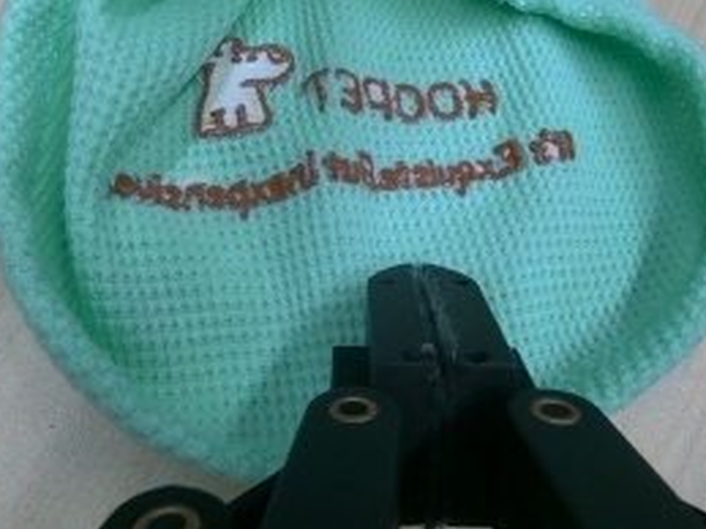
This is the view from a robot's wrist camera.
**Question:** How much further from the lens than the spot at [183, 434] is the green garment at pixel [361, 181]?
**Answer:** Roughly 3.4 cm.

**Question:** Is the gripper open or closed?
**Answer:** The gripper is closed, with its two fingers touching.

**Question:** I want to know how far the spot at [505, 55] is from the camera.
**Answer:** Its depth is about 13.4 cm.

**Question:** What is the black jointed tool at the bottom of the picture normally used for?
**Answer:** It is used for grasping and picking up objects.

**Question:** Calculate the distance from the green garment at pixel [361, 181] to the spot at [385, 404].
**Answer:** About 6.1 cm apart.

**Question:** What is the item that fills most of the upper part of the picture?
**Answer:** A mint green cloth item with brown embroidery

